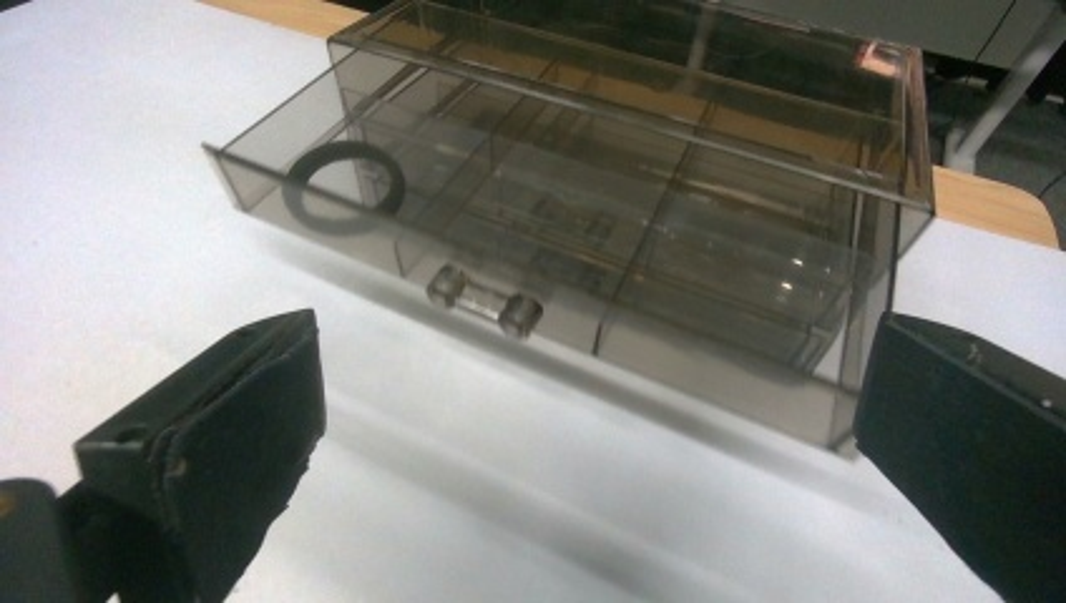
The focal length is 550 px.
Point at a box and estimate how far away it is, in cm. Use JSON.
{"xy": [632, 174], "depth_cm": 20.8}
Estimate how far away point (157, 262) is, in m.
0.28
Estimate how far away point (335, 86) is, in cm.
22.7
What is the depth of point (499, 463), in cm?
22.0
